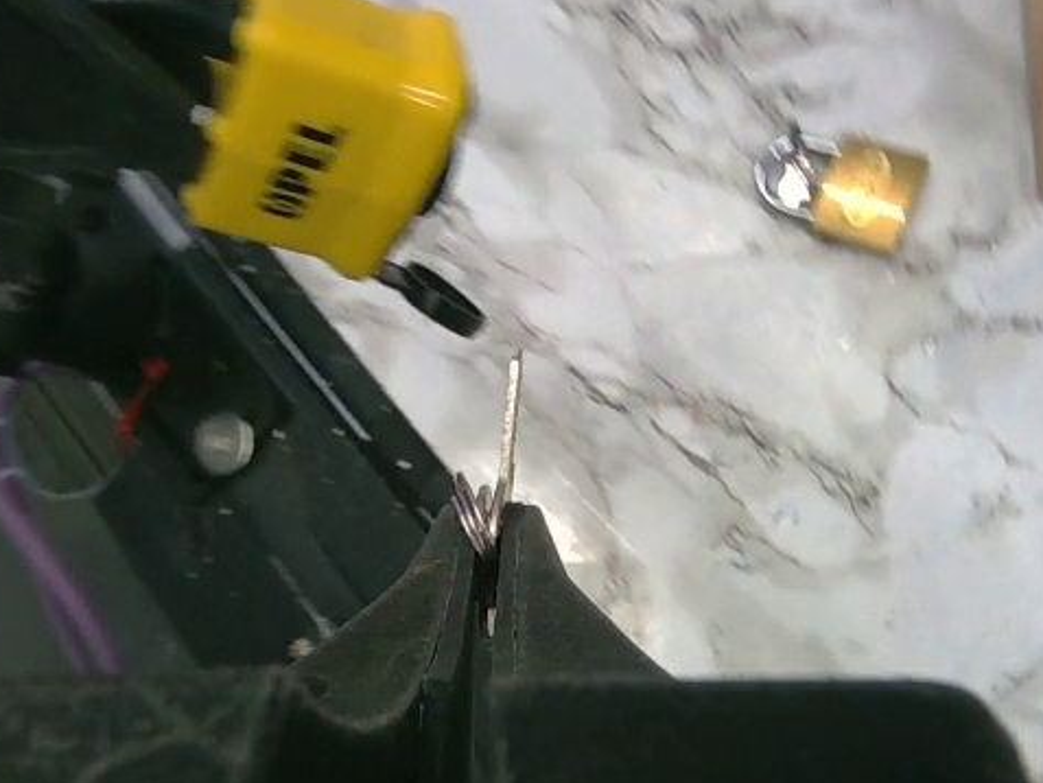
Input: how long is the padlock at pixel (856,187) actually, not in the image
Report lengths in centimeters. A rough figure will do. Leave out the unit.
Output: 6
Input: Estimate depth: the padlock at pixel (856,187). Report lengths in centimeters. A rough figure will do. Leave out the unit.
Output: 30
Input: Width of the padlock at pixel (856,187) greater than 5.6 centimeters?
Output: no
